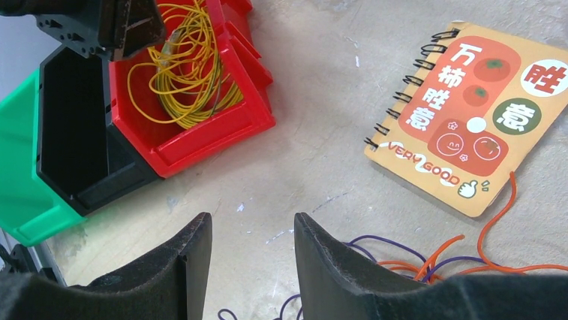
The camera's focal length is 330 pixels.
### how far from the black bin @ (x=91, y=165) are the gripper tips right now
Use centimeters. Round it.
29

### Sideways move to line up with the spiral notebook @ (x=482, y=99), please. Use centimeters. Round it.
14 right

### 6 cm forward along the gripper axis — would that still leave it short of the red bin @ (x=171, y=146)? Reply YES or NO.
YES

